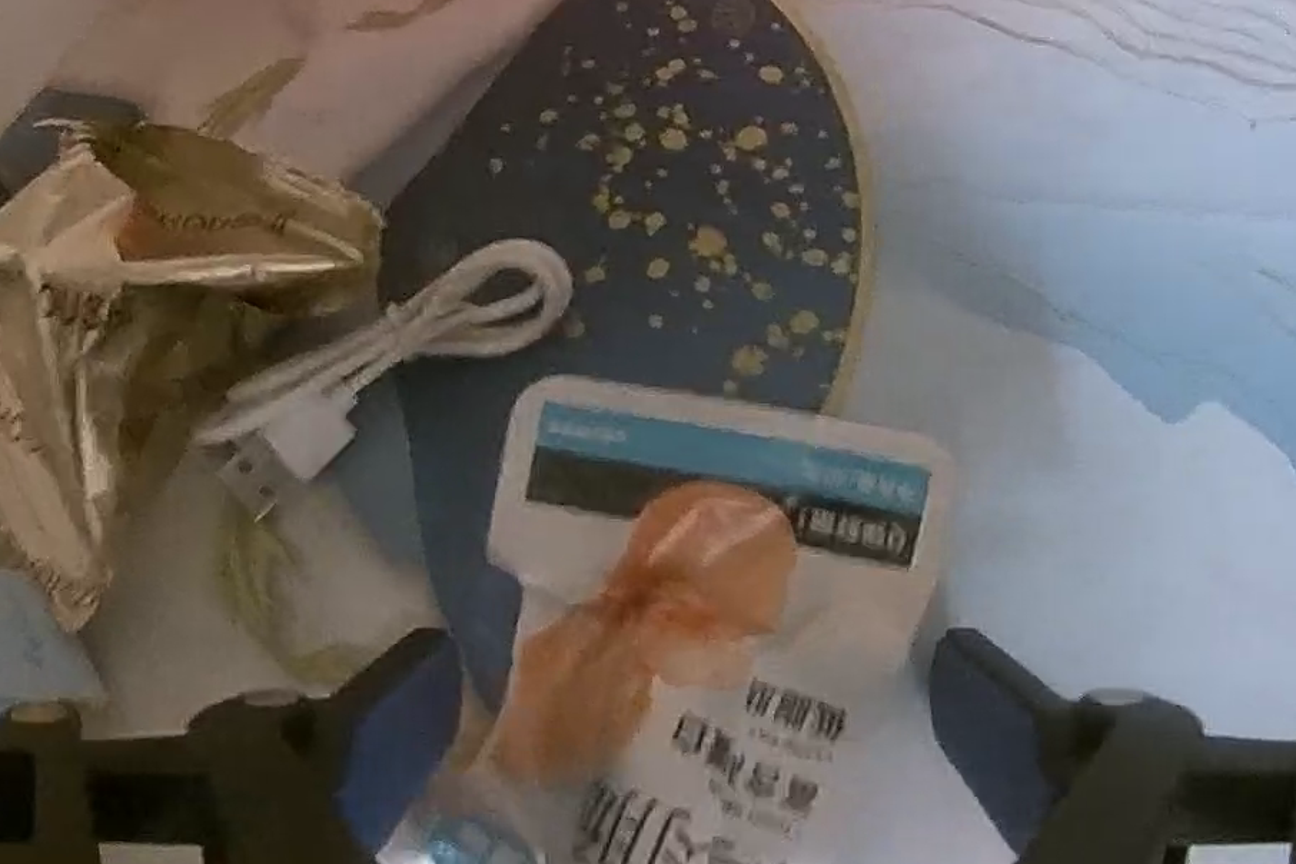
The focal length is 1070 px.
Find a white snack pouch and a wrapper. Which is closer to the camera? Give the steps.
White snack pouch: at (727, 575), depth ≈ 14.4 cm
Wrapper: at (92, 324), depth ≈ 16.9 cm
Depths: 14.4 < 16.9
Answer: white snack pouch
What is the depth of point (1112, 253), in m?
0.205
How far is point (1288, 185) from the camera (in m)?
0.210
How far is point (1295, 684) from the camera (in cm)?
16.0
